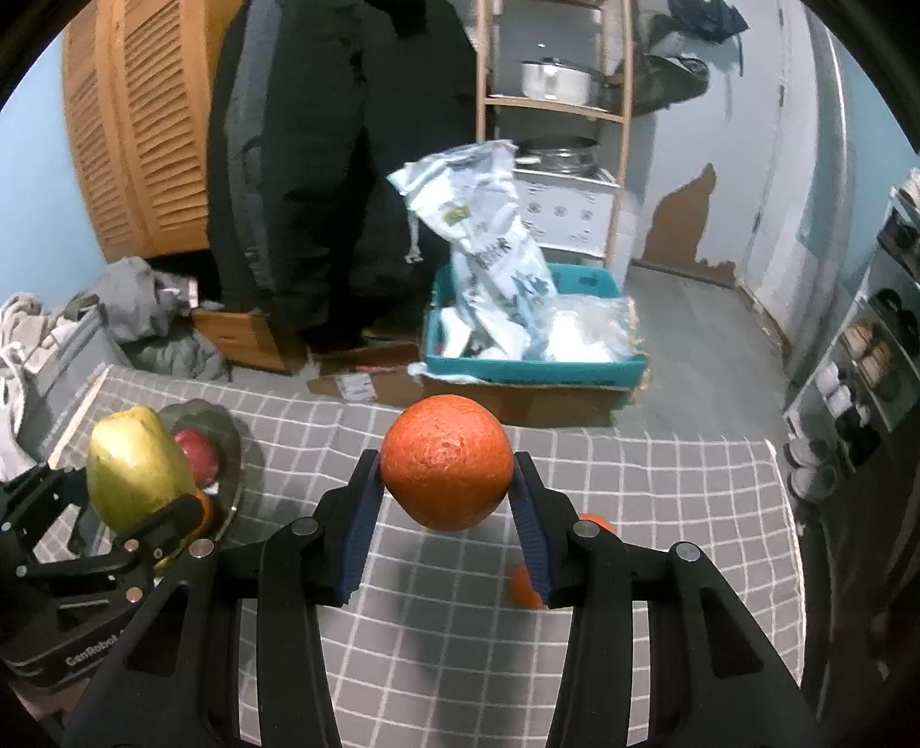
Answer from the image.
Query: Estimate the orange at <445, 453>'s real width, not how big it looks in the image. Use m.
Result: 0.040 m.
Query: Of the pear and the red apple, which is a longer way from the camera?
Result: The red apple.
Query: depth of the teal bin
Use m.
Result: 0.672 m.
